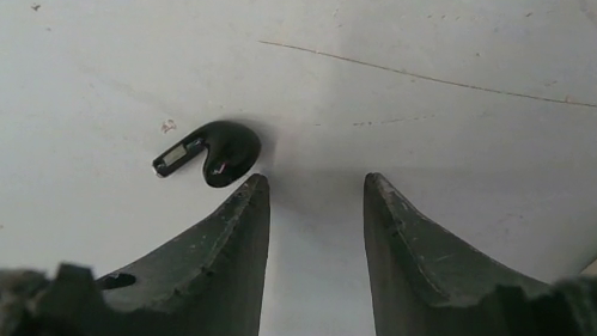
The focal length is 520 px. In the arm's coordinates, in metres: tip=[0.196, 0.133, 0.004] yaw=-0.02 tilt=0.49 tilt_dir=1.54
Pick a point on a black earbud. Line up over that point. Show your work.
Black earbud: at (231, 141)
Spot straight below the gripper: (312, 179)
Error right in the picture ≈ -0.022 m
Error up in the picture ≈ 0.015 m
Picture right, in the arm's axes = (cos(yaw), sin(yaw)) = (cos(-0.02), sin(-0.02)) = (1.000, -0.020)
Picture up, in the arm's axes = (-sin(yaw), cos(yaw)) = (0.020, 1.000)
Move = error right × picture right + error up × picture up = -0.022 × (1.000, -0.020) + 0.015 × (0.020, 1.000) = (-0.022, 0.015) m
Goal = tip + move = (0.196, 0.133) + (-0.022, 0.015) = (0.174, 0.148) m
Length of the move = √((-0.022)² + 0.015²) = 0.027 m
Already lined up (within 0.02 m)? 0.027 ≥ 0.02, so no
